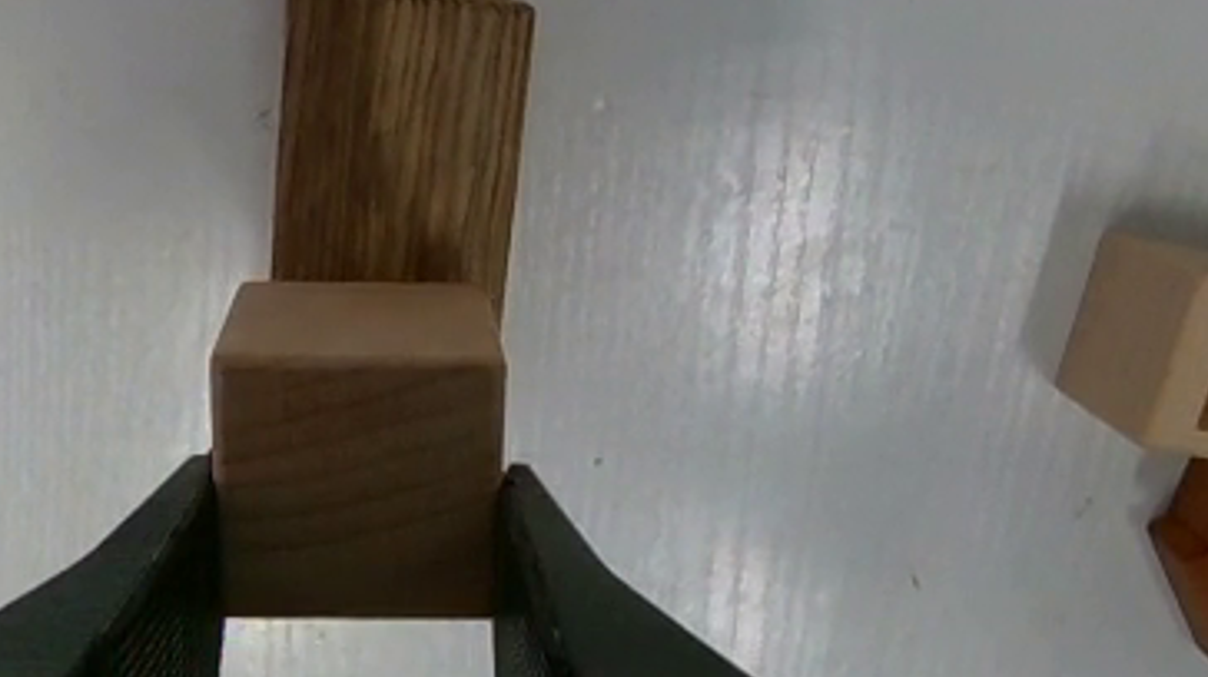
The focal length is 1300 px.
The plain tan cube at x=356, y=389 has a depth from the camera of 133mm.
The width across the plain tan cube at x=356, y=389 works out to 30mm.
